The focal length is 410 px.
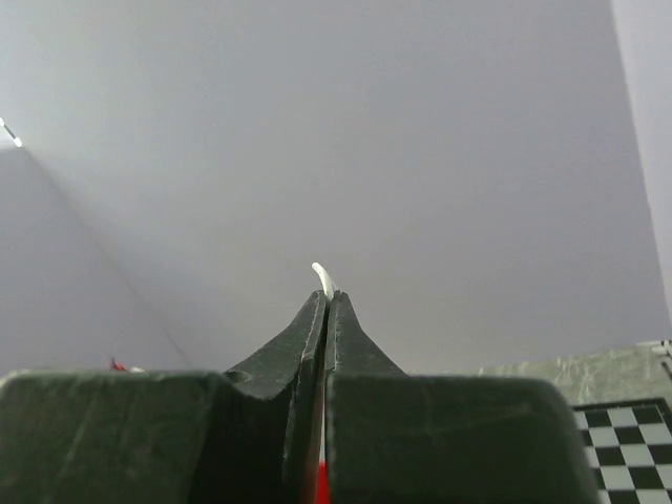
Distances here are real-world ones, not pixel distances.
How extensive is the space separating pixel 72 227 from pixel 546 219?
1097 mm

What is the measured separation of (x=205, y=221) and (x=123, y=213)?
23.4 centimetres

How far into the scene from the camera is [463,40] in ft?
2.150

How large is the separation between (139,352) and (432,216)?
2.815 feet

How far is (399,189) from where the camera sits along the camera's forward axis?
2.625ft

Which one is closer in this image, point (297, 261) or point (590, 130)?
point (590, 130)

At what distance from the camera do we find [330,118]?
77.1 centimetres

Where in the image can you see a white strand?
(322, 275)

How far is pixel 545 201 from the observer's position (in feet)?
2.420

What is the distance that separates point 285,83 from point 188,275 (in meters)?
0.557

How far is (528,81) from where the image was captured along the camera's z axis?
2.162 feet

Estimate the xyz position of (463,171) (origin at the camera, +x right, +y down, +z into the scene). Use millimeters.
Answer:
(220, -142, 753)

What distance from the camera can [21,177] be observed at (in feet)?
3.139

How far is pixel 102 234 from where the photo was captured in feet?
3.518

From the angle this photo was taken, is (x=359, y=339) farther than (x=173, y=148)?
No

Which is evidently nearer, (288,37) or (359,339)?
(359,339)

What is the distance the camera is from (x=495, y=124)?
0.702m

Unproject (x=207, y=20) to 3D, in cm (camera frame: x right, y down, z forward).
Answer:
(-24.8, -41.8, 74.6)
